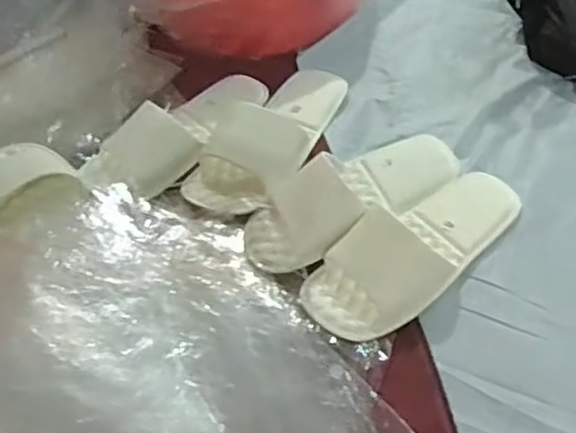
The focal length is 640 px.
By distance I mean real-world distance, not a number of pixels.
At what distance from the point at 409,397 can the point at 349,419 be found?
0.054 meters

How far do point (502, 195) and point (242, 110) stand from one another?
0.290m

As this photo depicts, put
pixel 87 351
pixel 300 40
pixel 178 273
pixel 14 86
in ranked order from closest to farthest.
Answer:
pixel 87 351
pixel 178 273
pixel 14 86
pixel 300 40

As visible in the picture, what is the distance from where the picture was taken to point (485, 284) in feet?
1.887

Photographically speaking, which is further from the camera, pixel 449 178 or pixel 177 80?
pixel 177 80

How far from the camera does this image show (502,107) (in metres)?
0.703

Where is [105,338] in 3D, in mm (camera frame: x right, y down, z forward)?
(-147, 99, 557)

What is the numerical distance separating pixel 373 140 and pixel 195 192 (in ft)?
0.662

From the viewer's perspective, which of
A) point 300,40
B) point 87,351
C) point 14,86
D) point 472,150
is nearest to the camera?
point 87,351

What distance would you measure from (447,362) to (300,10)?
19.15 inches

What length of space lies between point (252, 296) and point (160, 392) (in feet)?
0.363

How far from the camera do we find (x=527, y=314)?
0.550 m

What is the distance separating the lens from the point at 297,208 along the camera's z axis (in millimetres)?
636

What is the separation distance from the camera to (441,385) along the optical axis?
1.743 feet

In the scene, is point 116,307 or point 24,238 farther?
point 24,238

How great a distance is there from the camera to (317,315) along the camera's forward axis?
1.898 ft

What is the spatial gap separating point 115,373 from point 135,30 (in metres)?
0.469

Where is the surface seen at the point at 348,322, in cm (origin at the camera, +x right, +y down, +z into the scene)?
(5.5, 9.4, 57.3)

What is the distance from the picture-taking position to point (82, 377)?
0.533 m

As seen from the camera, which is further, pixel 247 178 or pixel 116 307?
pixel 247 178

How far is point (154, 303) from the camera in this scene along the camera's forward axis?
0.586 m

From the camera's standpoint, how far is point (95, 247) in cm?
60.8

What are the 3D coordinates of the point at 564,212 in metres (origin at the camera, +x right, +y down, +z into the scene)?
(0.270, -0.003, 0.599)
